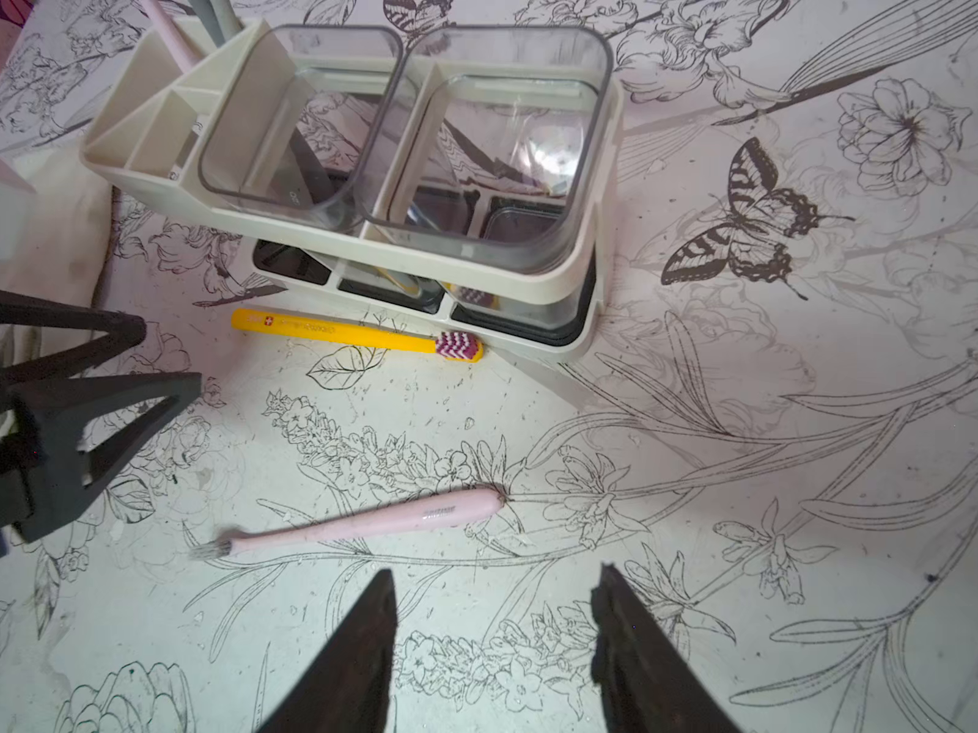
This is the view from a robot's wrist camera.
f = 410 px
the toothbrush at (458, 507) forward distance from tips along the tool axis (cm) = 9.4
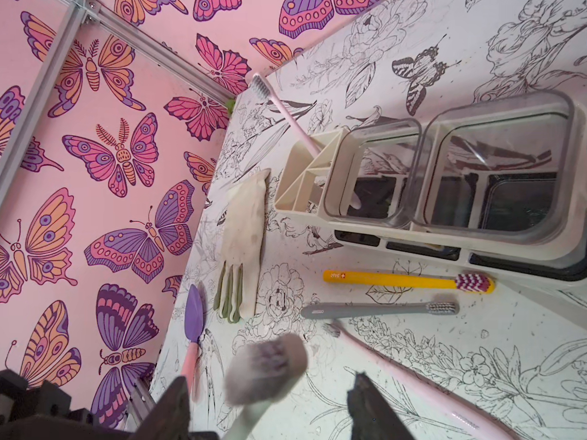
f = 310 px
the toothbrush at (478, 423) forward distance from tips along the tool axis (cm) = 7.9
